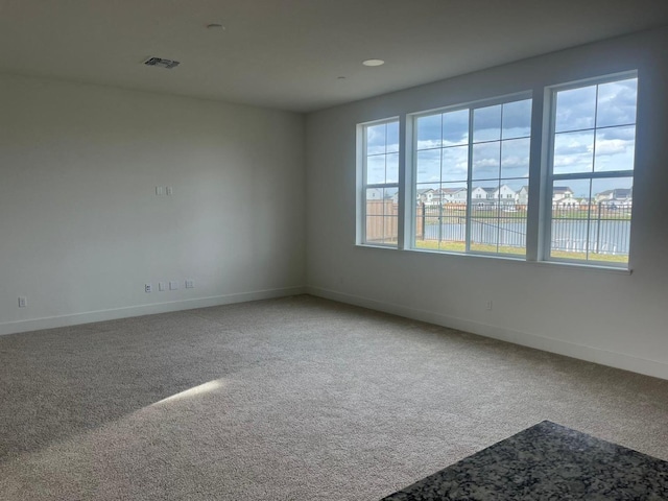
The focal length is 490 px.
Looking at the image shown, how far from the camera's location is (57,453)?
2742 millimetres

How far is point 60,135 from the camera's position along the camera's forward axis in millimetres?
5434

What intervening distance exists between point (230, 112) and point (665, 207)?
5.15 meters

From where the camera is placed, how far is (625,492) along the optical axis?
865 millimetres

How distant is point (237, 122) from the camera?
266 inches

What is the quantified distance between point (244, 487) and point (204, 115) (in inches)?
203

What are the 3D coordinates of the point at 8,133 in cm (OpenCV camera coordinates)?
(-340, -123, 514)

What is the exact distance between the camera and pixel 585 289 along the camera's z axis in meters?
4.34

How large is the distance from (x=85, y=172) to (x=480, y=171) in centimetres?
443

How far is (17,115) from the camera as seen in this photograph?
17.0 feet

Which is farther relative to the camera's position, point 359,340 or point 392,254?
point 392,254

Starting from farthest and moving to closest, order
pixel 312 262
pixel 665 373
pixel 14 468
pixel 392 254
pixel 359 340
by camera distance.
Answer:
pixel 312 262
pixel 392 254
pixel 359 340
pixel 665 373
pixel 14 468

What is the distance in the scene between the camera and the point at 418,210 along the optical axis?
6.02 meters

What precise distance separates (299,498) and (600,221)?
11.5 feet

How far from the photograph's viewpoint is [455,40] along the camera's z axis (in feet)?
13.3

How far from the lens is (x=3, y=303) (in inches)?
206

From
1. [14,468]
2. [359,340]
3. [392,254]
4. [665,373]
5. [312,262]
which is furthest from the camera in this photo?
[312,262]

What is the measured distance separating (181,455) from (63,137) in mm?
4225

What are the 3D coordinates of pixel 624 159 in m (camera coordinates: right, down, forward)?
(2.44, -0.77, 4.13)

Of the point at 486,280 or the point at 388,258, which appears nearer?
the point at 486,280

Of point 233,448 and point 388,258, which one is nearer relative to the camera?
point 233,448

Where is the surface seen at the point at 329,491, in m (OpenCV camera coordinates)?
(-0.02, 1.17, 2.38)

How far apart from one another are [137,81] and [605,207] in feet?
16.3
